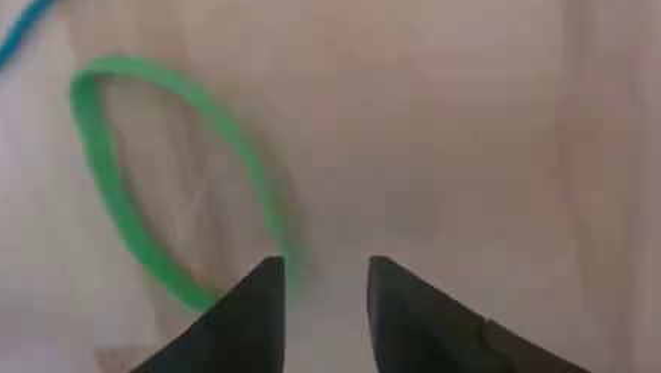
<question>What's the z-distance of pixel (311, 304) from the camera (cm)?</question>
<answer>11.9 centimeters.</answer>
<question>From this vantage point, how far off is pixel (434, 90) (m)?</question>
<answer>0.102 meters.</answer>
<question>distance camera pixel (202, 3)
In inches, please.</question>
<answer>3.9 inches.</answer>
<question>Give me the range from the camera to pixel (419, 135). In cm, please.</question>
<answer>10.5 centimeters.</answer>
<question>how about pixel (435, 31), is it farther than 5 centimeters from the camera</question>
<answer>Yes.</answer>
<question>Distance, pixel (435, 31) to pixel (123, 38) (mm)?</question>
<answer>64 millimeters.</answer>
